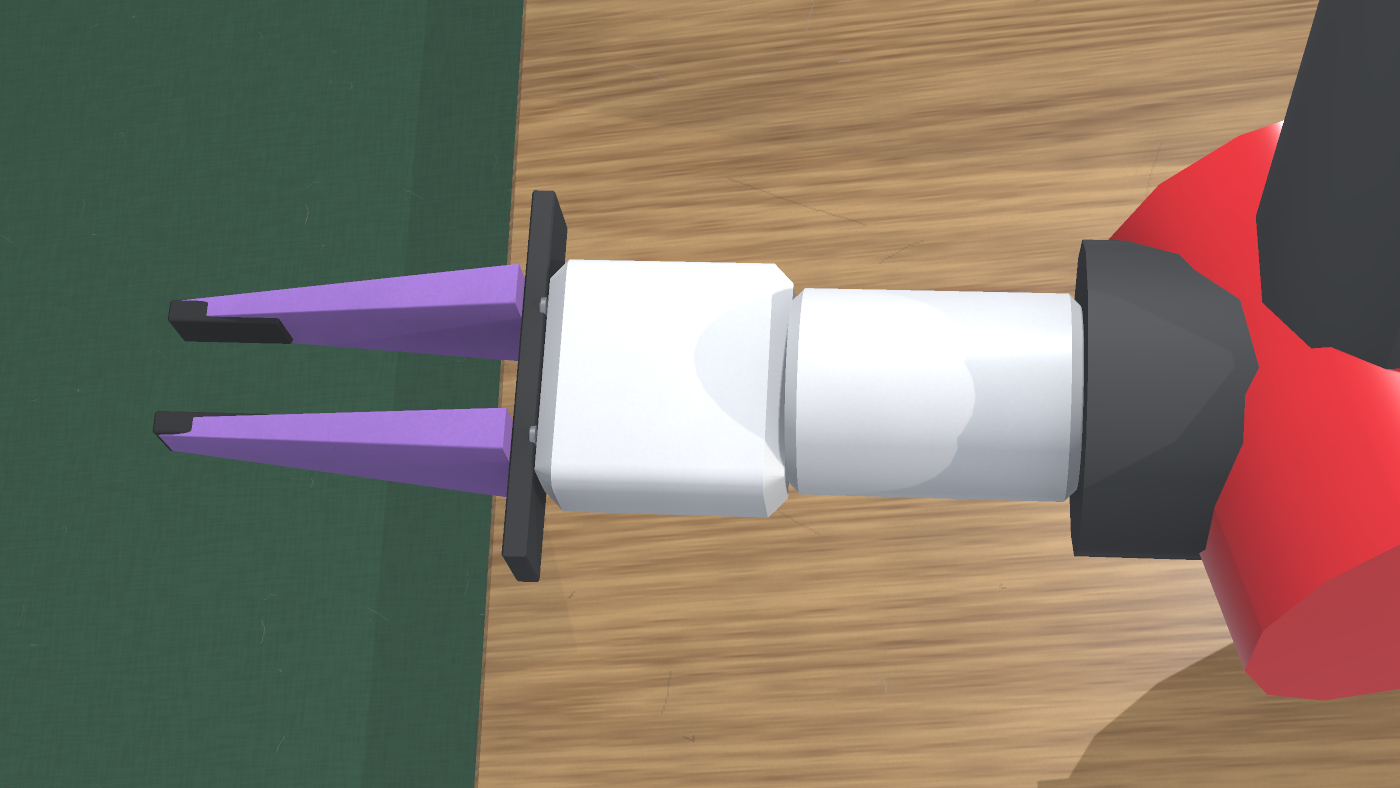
Is the point at <734, 23> further away from the camera than the point at <1274, 687>? Answer yes or no.
Yes.

Could you estimate how far the point at <1189, 556> is from the camera?
59.9 cm.

Of the point at <1094, 759> and the point at <1300, 525>, is the latter farther from the camera? Answer yes or no.
No.

What's the depth to the point at <297, 617>?
168.3 cm.

how about the point at <641, 519>, is it farther than 43 cm from the camera
Answer yes or no.
Yes.

How much distance lies between the point at <297, 617> and the point at <1094, 759>, point to point?
102.5 cm.

Estimate the true distance between the point at <641, 519> and the point at <1274, 687>.
26.8 cm.

